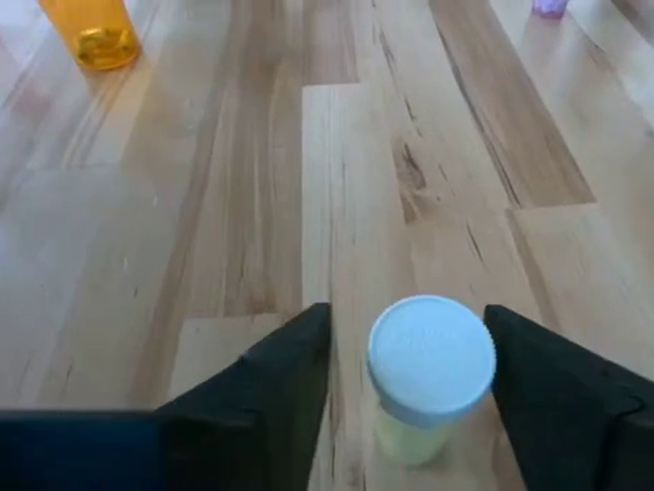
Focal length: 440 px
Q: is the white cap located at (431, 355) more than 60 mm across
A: nope
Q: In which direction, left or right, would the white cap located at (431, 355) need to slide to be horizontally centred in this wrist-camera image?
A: left
